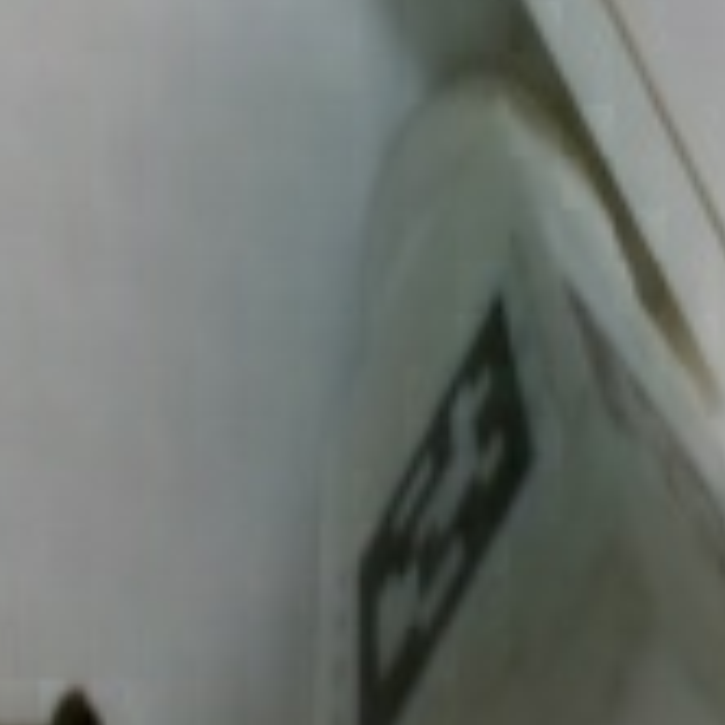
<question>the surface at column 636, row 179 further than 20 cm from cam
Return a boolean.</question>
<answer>false</answer>
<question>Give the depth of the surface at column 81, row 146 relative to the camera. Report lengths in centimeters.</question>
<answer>about 14.3 cm</answer>
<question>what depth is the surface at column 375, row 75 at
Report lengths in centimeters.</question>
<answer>about 14.0 cm</answer>
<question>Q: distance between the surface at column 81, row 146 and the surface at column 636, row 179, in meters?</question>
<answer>about 0.074 m</answer>
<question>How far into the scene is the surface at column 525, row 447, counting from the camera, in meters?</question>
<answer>about 0.077 m</answer>
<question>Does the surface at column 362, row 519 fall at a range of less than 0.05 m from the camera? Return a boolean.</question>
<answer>false</answer>
